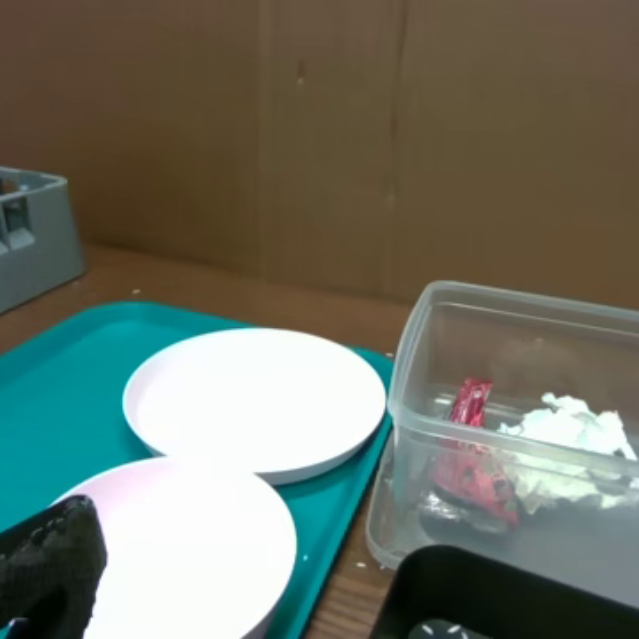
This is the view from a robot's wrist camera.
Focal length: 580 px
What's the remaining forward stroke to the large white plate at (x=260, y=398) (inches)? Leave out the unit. 11.8
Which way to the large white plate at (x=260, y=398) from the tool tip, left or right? left
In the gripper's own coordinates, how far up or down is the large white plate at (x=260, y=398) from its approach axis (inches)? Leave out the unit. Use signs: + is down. 6.5
